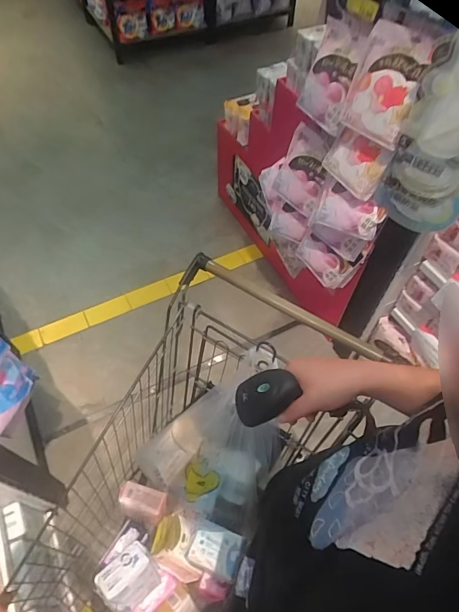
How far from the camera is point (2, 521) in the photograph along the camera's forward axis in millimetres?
1111

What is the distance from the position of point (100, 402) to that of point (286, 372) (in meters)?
1.409

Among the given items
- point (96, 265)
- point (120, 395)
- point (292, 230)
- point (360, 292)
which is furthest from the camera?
point (96, 265)

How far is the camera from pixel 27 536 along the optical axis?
3.750 ft

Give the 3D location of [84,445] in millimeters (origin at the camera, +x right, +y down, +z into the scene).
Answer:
(-589, 568, 1632)

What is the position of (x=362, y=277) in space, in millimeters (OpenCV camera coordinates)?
(524, -113, 1584)

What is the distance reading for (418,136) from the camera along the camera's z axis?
0.884 metres

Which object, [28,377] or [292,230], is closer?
[28,377]

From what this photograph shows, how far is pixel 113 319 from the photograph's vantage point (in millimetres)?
1937

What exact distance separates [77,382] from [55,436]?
0.780 ft

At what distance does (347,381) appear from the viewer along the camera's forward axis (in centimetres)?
52.9

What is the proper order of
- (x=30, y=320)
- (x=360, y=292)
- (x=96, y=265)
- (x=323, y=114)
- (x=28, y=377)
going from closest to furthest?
(x=28, y=377) < (x=323, y=114) < (x=360, y=292) < (x=30, y=320) < (x=96, y=265)

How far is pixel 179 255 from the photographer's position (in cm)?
224.2

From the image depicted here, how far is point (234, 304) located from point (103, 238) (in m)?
0.860

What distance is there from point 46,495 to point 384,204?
1387mm

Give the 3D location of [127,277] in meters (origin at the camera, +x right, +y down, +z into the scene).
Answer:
(-0.560, -0.157, 2.202)

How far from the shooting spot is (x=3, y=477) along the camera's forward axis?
1052 mm

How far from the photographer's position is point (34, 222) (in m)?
2.179

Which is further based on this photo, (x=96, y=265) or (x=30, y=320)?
(x=96, y=265)

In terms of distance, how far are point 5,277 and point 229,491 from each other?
167.2cm

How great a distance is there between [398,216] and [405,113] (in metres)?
0.263

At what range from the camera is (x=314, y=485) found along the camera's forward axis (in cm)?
46.4

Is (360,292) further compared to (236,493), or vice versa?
(360,292)
